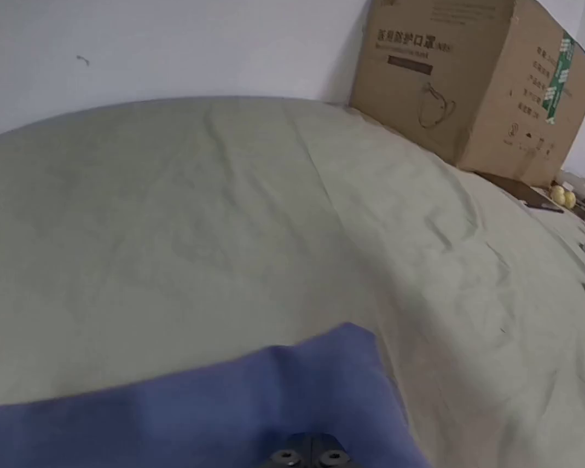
Query: The surface at x=222, y=405 is it farther from camera than the surface at x=116, y=292? Write 1 for yes and 0 for no.
Result: 0
Query: what depth is the surface at x=402, y=283 at
Result: 0.272 meters.
Query: quick q: the surface at x=243, y=232 under 0.2 meters from the cam? Write 1 for yes and 0 for no.
Result: 0
Query: Tell me: the surface at x=517, y=354 or the surface at x=106, y=65, which is nearer the camera?
Result: The surface at x=517, y=354.
Query: How far off is the surface at x=115, y=153 from whoever took this picture?
Result: 0.465 meters.
Query: I need the actual distance from the surface at x=222, y=405 to the surface at x=243, y=232, not the on-screen one.
Result: 0.184 meters.
